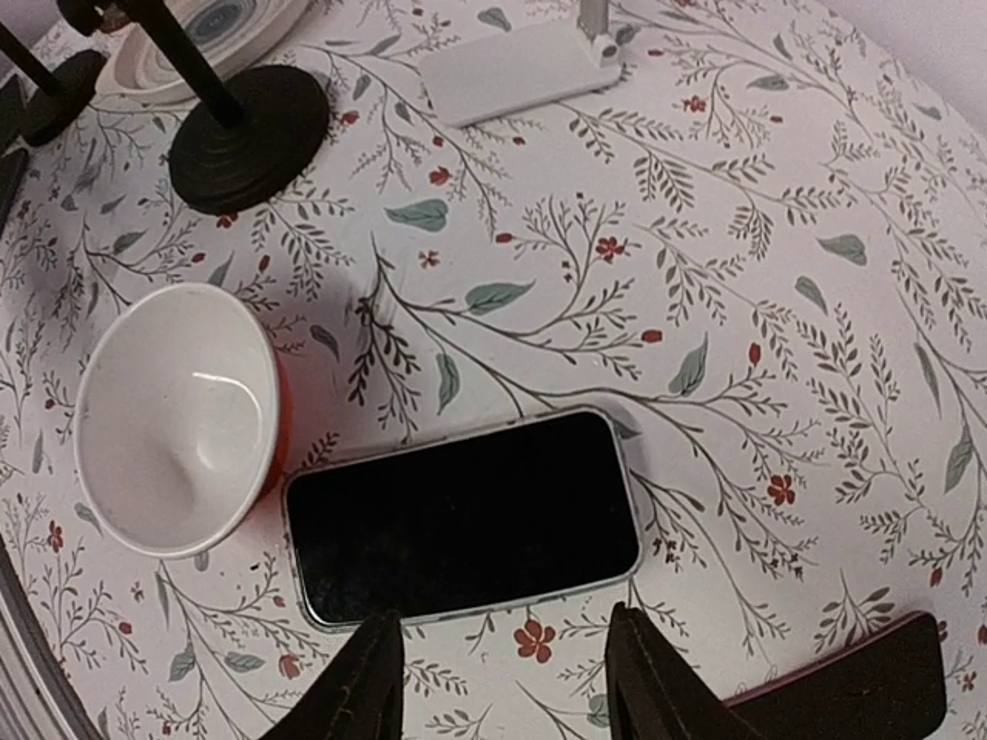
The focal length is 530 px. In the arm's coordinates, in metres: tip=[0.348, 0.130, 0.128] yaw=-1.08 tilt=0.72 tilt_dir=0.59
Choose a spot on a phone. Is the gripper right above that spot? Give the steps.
Phone: at (505, 517)
Where the gripper would land: (524, 572)
Offset right in the image ≈ -0.007 m
Offset up in the image ≈ 0.023 m
Image right, in the arm's axes = (cos(yaw), sin(yaw)) = (cos(-1.08), sin(-1.08)) = (0.471, -0.882)
Image up, in the arm's axes = (-sin(yaw), cos(yaw)) = (0.882, 0.471)
Move = offset right × image right + offset up × image up = -0.007 × (0.471, -0.882) + 0.023 × (0.882, 0.471) = (0.017, 0.017) m
Target = tip + move = (0.348, 0.130) + (0.017, 0.017) = (0.365, 0.147) m
Length of the move = √(0.017² + 0.017²) = 0.024 m
Lined up (within 0.02 m)? 0.024 ≥ 0.02, so no
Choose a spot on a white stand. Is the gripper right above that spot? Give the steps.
White stand: at (535, 65)
Where the gripper would land: (524, 572)
Offset right in the image ≈ 0.018 m
Offset up in the image ≈ 0.268 m
Image right, in the arm's axes = (cos(yaw), sin(yaw)) = (cos(-1.08), sin(-1.08)) = (0.471, -0.882)
Image up, in the arm's axes = (-sin(yaw), cos(yaw)) = (0.882, 0.471)
Move = offset right × image right + offset up × image up = 0.018 × (0.471, -0.882) + 0.268 × (0.882, 0.471) = (0.245, 0.110) m
Target = tip + move = (0.348, 0.130) + (0.245, 0.110) = (0.593, 0.240) m
Length of the move = √(0.245² + 0.110²) = 0.269 m
Lined up (within 0.02 m)? 0.269 ≥ 0.02, so no
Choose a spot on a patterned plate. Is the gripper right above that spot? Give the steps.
Patterned plate: at (235, 31)
Where the gripper would land: (524, 572)
Offset right in the image ≈ -0.205 m
Offset up in the image ≈ 0.363 m
Image right, in the arm's axes = (cos(yaw), sin(yaw)) = (cos(-1.08), sin(-1.08)) = (0.471, -0.882)
Image up, in the arm's axes = (-sin(yaw), cos(yaw)) = (0.882, 0.471)
Move = offset right × image right + offset up × image up = -0.205 × (0.471, -0.882) + 0.363 × (0.882, 0.471) = (0.224, 0.352) m
Target = tip + move = (0.348, 0.130) + (0.224, 0.352) = (0.572, 0.482) m
Length of the move = √(0.224² + 0.352²) = 0.417 m
Lined up (within 0.02 m)? 0.417 ≥ 0.02, so no
